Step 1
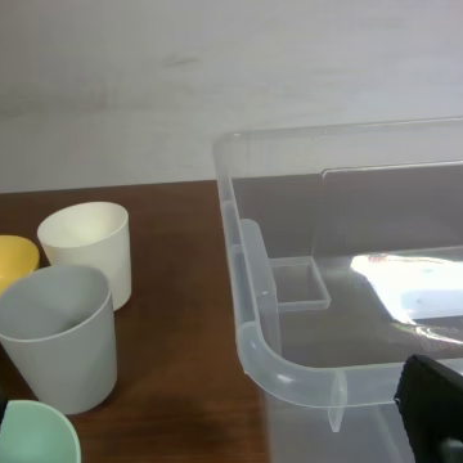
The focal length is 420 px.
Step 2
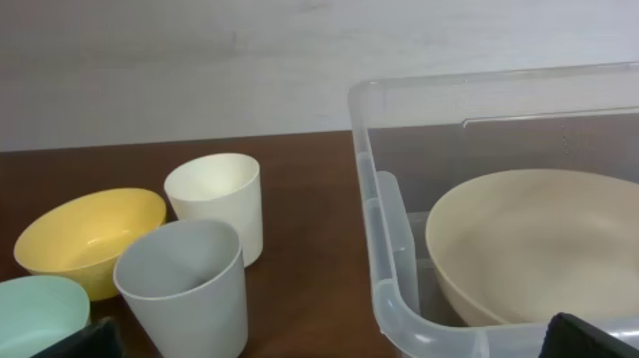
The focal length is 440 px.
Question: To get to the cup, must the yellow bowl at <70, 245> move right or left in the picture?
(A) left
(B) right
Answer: (B) right

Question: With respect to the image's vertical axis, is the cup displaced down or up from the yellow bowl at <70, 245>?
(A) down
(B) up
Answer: (B) up

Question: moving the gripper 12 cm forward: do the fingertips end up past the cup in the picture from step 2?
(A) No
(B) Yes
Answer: (A) No

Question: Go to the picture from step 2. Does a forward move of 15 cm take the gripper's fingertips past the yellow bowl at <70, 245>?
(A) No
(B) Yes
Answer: (A) No

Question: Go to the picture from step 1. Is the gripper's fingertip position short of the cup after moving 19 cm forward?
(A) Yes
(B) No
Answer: (A) Yes

